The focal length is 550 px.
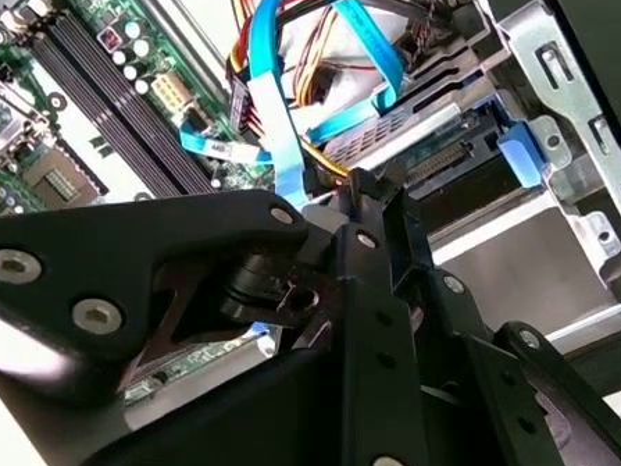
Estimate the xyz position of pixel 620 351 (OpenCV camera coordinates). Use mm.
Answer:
(96, 37, 164)

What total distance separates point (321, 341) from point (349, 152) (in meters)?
0.12

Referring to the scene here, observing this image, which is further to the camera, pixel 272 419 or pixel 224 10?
pixel 224 10

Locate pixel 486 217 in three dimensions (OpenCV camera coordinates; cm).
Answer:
(5.6, -0.5, 17.3)

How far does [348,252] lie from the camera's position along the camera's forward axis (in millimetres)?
112

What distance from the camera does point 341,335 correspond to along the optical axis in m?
0.09

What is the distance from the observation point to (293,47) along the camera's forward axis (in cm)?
27.9

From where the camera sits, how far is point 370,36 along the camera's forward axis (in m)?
0.21

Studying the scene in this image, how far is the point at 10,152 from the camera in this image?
343mm

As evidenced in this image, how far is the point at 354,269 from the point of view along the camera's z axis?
4.25 inches

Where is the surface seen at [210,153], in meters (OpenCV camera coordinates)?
(-0.049, -0.039, 0.273)

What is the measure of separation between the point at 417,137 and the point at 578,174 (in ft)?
0.17

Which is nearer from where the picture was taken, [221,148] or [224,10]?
[221,148]

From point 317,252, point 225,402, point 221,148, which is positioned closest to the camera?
point 225,402

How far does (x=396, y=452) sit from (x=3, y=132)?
34.3 centimetres

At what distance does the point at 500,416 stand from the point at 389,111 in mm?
159

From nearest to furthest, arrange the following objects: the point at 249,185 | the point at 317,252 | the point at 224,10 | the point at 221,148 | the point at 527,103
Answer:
the point at 317,252
the point at 527,103
the point at 221,148
the point at 224,10
the point at 249,185

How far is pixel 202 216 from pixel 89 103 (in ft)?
0.83

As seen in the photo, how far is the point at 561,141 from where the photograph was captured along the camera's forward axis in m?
0.15

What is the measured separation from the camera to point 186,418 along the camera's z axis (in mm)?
69

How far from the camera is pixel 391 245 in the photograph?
142 mm

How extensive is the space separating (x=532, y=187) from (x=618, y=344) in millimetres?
56

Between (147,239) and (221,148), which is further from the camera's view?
(221,148)
